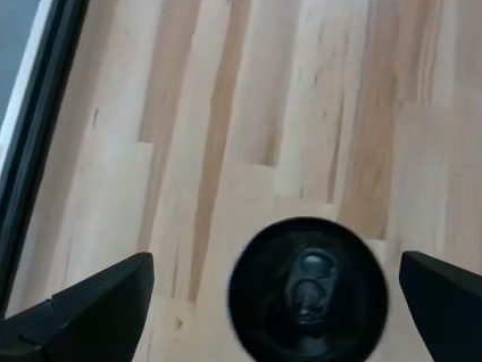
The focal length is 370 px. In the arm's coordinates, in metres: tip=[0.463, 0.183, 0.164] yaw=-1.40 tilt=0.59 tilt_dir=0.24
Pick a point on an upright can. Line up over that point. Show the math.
Upright can: pixel (307, 298)
Where the gripper would land: (279, 272)
Error right in the image ≈ 0.009 m
Error up in the image ≈ -0.009 m
Image right, in the arm's axes = (cos(yaw), sin(yaw)) = (cos(-1.40), sin(-1.40)) = (0.170, -0.985)
Image up, in the arm's axes = (-sin(yaw), cos(yaw)) = (0.985, 0.170)
Move = error right × image right + error up × image up = 0.009 × (0.170, -0.985) + (-0.009) × (0.985, 0.170) = (-0.007, -0.010) m
Target = tip + move = (0.463, 0.183) + (-0.007, -0.010) = (0.456, 0.173) m
Distance to move = √((-0.007)² + (-0.010)²) = 0.012 m
Lined up to begin with (within 0.02 m)? 0.012 < 0.02, so yes
